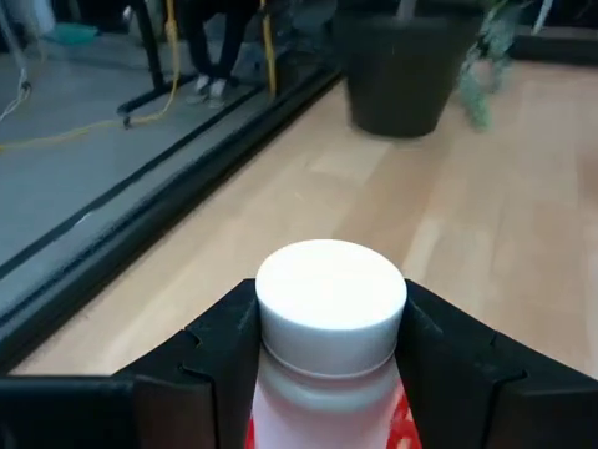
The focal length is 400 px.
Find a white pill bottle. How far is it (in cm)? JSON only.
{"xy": [332, 293], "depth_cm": 9.0}
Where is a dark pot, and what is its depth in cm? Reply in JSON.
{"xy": [401, 56], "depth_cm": 29.6}
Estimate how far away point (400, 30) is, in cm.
28.4
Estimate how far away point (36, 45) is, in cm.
389.7
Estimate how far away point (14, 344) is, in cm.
18.9
